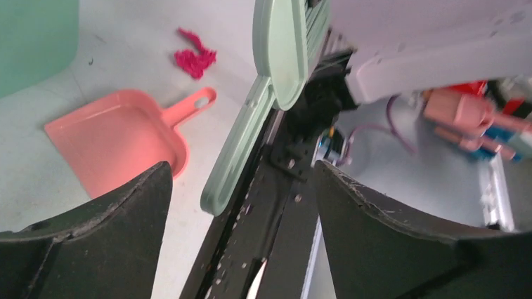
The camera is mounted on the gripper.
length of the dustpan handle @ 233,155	3.0 inches
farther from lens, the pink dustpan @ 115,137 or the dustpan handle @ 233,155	The pink dustpan
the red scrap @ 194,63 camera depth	19.2 inches
